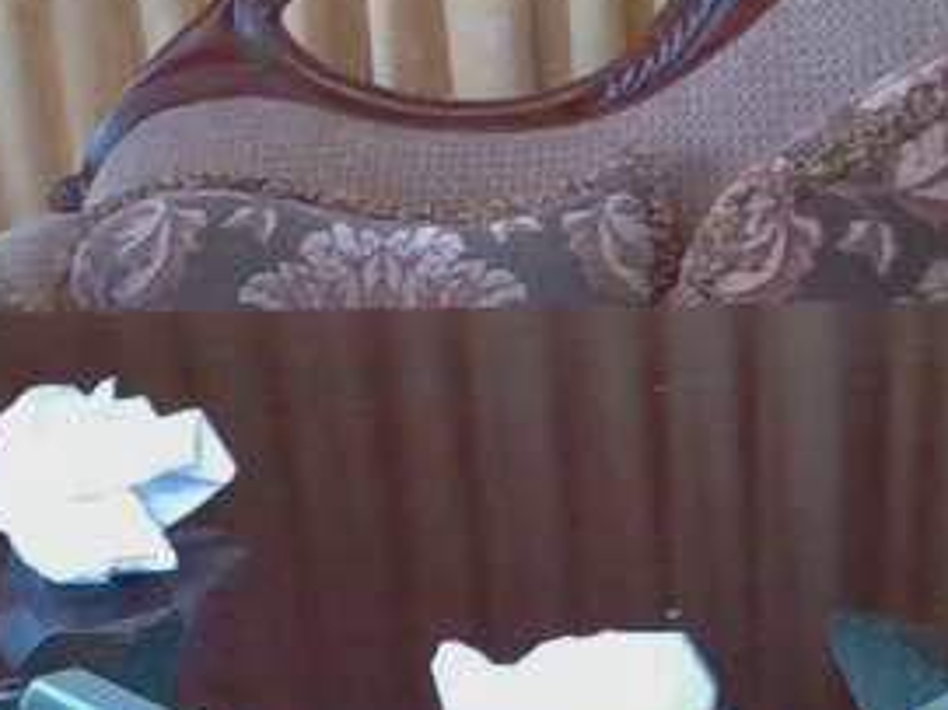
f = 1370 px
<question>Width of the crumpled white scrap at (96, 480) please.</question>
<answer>2 in</answer>
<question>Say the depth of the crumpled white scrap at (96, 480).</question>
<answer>14 in</answer>
